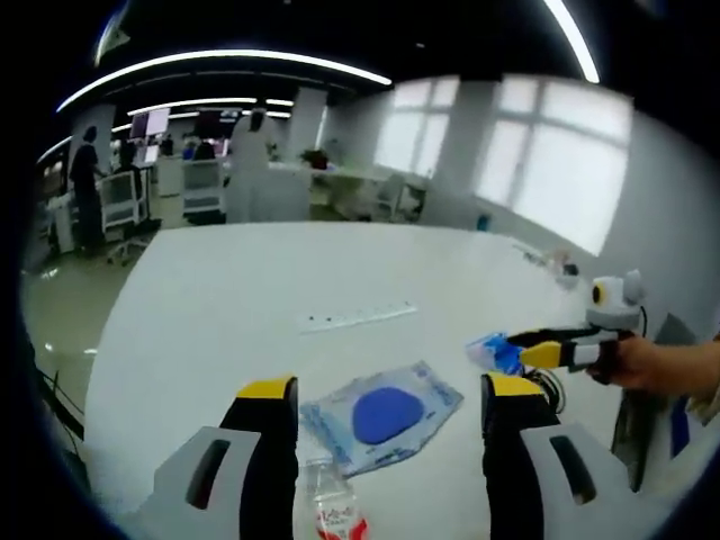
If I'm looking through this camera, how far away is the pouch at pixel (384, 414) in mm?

288 millimeters

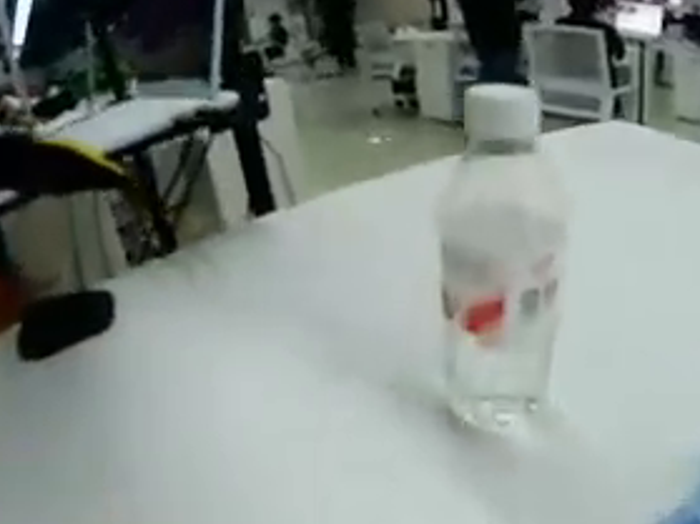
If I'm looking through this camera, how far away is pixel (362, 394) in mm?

311 millimeters

